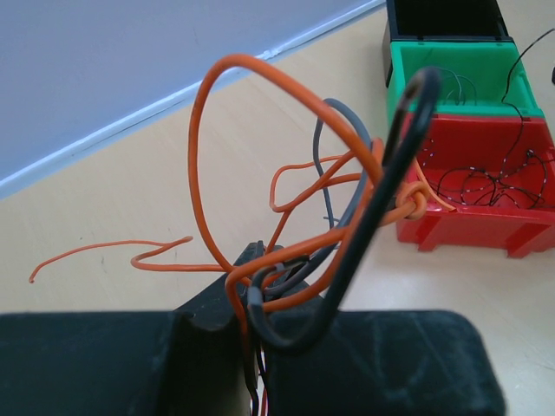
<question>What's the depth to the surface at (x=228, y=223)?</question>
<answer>About 0.377 metres.</answer>
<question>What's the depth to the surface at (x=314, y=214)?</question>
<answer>About 0.377 metres.</answer>
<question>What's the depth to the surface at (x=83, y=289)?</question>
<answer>About 0.346 metres.</answer>
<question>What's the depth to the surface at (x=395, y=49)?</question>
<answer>About 0.395 metres.</answer>
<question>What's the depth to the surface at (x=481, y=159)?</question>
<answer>About 0.381 metres.</answer>
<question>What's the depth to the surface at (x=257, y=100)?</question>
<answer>About 0.474 metres.</answer>
